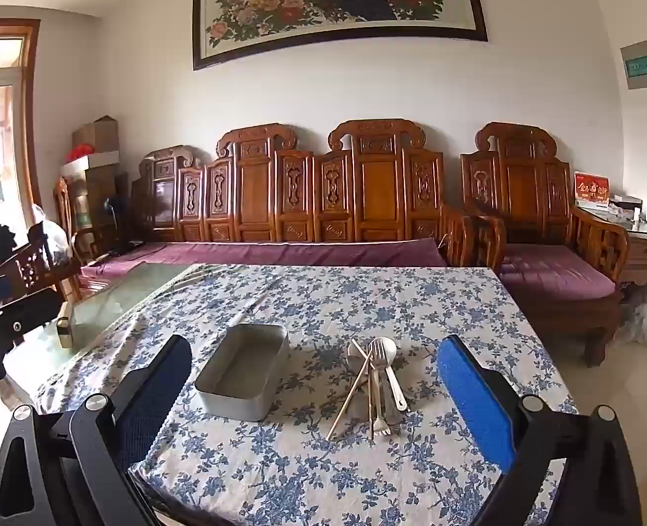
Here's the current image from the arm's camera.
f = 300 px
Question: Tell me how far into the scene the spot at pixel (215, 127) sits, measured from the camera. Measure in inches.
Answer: 66.2 inches

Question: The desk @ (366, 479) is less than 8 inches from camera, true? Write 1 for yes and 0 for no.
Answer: 0

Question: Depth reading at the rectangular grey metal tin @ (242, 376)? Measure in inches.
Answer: 20.7 inches

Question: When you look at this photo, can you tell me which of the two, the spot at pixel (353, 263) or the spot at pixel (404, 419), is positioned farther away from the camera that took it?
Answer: the spot at pixel (353, 263)

